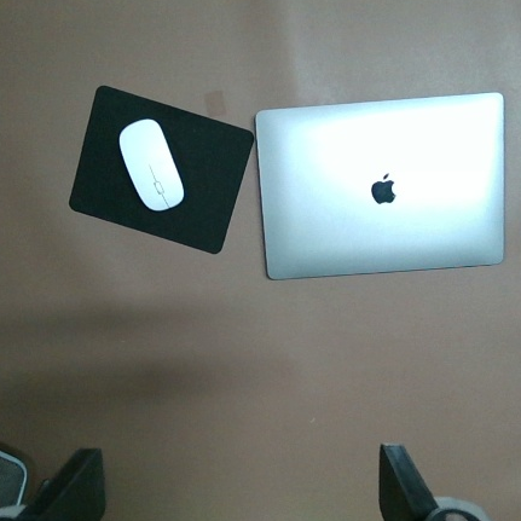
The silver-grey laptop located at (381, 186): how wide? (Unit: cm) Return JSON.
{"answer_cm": 21.1}

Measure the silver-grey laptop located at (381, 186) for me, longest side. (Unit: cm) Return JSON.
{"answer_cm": 30.2}

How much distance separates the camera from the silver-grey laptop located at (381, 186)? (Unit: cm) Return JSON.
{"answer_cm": 58.6}

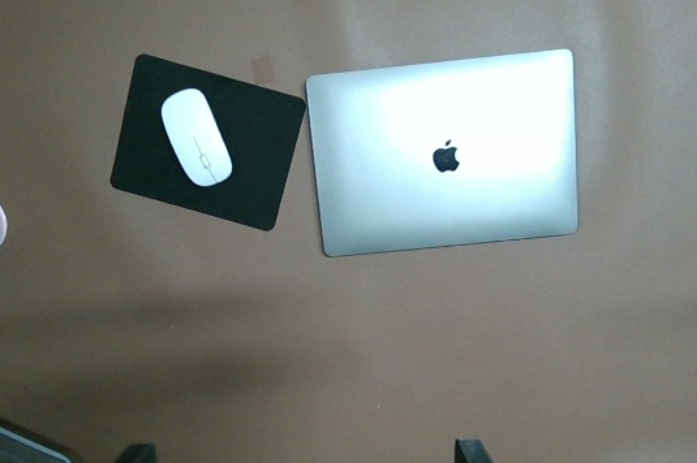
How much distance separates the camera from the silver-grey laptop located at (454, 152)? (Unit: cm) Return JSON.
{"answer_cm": 58.7}

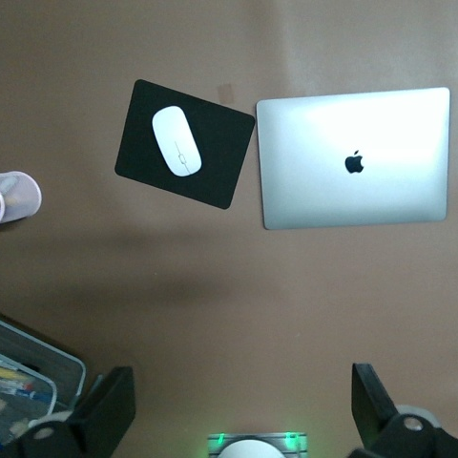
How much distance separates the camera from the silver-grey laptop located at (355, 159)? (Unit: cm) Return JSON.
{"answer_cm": 60.0}

